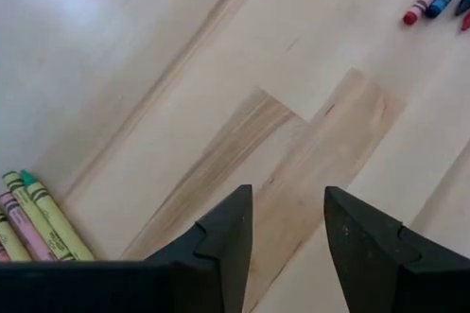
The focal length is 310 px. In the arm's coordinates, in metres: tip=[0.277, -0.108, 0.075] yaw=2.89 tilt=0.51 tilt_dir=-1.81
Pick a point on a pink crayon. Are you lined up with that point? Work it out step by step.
Pink crayon: at (14, 210)
Where the gripper would land: (279, 197)
Error right in the picture ≈ -0.170 m
Error up in the picture ≈ -0.009 m
Picture right, in the arm's axes = (cos(yaw), sin(yaw)) = (cos(2.89), sin(2.89)) = (-0.969, 0.249)
Picture up, in the arm's axes = (-sin(yaw), cos(yaw)) = (-0.249, -0.969)
Move = error right · picture right + error up · picture up = -0.170 · (-0.969, 0.249) + (-0.009) · (-0.249, -0.969) = (0.167, -0.034) m
New position = tip + move = (0.277, -0.108) + (0.167, -0.034) = (0.444, -0.142) m
Distance to move = √(0.167² + (-0.034)²) = 0.170 m
Lined up (within 0.02 m)? 0.170 ≥ 0.02, so no
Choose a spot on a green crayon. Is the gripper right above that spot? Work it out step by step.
Green crayon: at (42, 198)
Where the gripper would land: (279, 197)
Error right in the picture ≈ -0.152 m
Error up in the picture ≈ -0.001 m
Picture right, in the arm's axes = (cos(yaw), sin(yaw)) = (cos(2.89), sin(2.89)) = (-0.969, 0.249)
Picture up, in the arm's axes = (-sin(yaw), cos(yaw)) = (-0.249, -0.969)
Move = error right · picture right + error up · picture up = -0.152 · (-0.969, 0.249) + (-0.001) · (-0.249, -0.969) = (0.148, -0.037) m
New position = tip + move = (0.277, -0.108) + (0.148, -0.037) = (0.425, -0.145) m
Distance to move = √(0.148² + (-0.037)²) = 0.153 m
Lined up (within 0.02 m)? 0.153 ≥ 0.02, so no
